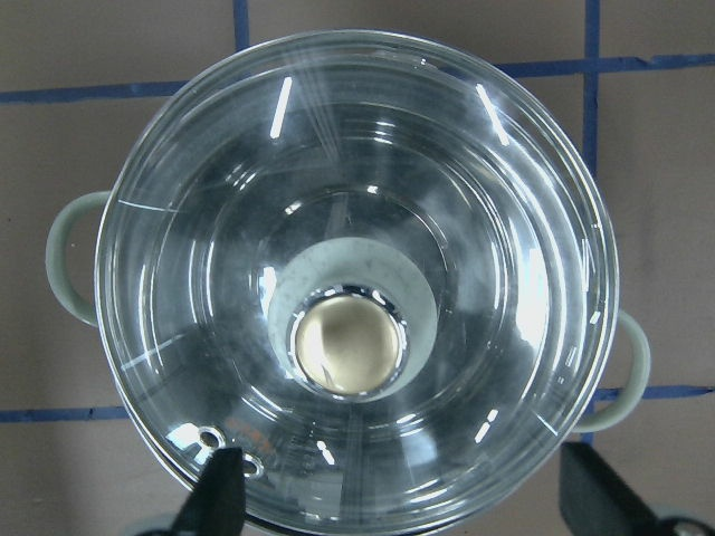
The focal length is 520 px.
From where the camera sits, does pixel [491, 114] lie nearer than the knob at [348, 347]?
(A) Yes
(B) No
B

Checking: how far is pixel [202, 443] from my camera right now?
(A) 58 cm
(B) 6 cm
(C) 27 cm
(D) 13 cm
C

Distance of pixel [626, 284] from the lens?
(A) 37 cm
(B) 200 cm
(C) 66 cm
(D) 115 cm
A

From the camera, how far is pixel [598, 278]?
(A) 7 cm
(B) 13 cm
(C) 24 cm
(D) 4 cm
C

